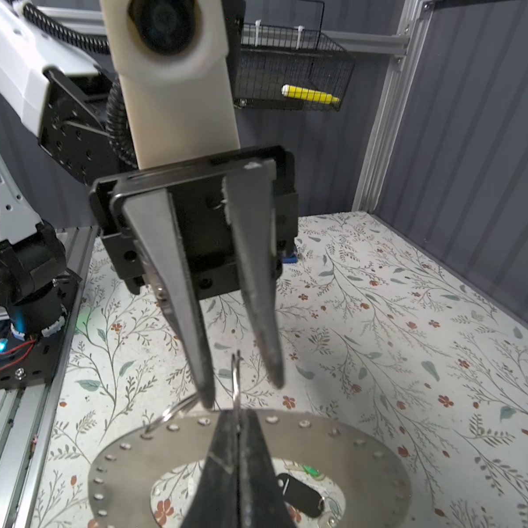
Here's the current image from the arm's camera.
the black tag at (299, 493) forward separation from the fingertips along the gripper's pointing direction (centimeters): 9.8
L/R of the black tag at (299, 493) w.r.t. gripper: right
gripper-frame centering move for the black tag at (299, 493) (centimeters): 6.1 to the right, then 23.5 down
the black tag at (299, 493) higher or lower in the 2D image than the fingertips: lower
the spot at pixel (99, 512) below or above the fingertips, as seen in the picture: below
